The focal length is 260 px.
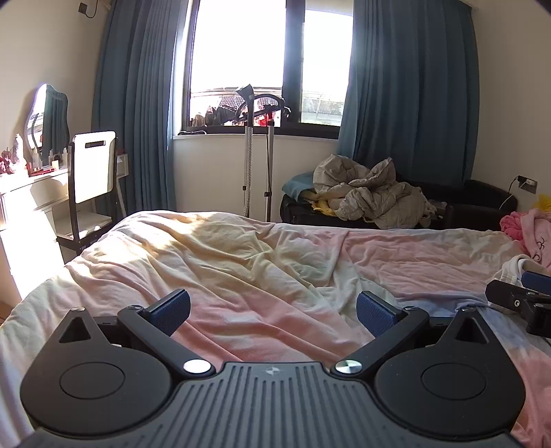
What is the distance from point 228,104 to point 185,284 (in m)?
1.788

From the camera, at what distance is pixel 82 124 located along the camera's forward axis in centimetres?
140.6

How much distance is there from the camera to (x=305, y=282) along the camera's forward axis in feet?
1.506

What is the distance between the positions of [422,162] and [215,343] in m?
1.949

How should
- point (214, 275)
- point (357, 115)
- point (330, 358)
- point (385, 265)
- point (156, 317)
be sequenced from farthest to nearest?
point (357, 115)
point (385, 265)
point (214, 275)
point (330, 358)
point (156, 317)

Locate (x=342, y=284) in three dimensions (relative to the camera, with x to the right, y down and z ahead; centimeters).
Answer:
(12.8, 10.0, 45.4)

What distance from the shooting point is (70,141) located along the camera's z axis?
1305 millimetres

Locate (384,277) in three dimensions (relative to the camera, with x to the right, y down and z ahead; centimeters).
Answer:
(23.4, 10.0, 50.0)

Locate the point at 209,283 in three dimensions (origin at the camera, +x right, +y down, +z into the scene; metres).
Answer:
(-0.107, 0.090, 0.422)

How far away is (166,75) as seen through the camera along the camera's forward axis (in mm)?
1447

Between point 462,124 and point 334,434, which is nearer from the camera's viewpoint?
point 334,434

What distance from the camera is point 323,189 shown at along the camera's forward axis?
143.0 cm

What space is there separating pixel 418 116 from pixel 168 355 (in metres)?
2.051

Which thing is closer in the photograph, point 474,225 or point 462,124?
point 474,225

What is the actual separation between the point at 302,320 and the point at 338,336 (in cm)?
5.9

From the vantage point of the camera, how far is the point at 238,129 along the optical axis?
1759 millimetres

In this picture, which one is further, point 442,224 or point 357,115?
point 357,115

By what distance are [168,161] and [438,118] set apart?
2046 millimetres

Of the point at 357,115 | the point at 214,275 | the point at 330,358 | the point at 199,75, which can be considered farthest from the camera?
the point at 199,75

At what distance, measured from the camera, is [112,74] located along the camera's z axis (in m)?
1.402

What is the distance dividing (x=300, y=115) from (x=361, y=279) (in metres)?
1.604

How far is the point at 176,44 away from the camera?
1405mm

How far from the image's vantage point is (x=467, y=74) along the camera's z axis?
1.369 m
